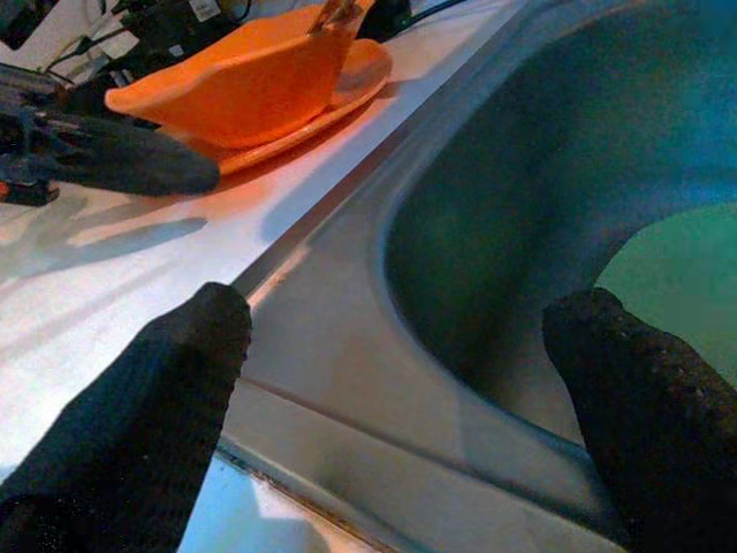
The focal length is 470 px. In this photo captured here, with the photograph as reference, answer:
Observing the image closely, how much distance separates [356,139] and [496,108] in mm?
94

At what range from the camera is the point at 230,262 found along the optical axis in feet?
0.70

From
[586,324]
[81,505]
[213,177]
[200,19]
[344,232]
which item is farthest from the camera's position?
[200,19]

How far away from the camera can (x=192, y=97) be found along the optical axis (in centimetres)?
26.0

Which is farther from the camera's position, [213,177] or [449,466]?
[213,177]

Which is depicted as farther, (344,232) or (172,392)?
(344,232)

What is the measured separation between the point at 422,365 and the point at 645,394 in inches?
2.52

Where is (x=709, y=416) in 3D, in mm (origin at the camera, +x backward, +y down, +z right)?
(-60, 19, 45)

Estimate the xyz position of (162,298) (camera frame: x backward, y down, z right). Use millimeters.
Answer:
(-209, 12, -93)

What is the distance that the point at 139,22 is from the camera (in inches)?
23.64

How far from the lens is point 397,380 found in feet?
0.41

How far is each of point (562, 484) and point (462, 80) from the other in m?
0.28

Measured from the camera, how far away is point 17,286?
0.29 m

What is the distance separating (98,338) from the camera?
0.656 feet

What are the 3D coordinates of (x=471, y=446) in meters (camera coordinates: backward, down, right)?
(-0.101, 0.039, 0.023)

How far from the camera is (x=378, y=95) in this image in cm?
34.2

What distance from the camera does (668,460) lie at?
0.06 m

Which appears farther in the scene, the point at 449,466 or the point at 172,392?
the point at 449,466

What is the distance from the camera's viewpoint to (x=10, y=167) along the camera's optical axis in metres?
0.20

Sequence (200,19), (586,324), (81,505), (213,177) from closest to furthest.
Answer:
(81,505)
(586,324)
(213,177)
(200,19)

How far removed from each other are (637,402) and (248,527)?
0.285 feet

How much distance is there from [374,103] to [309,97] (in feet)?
0.18
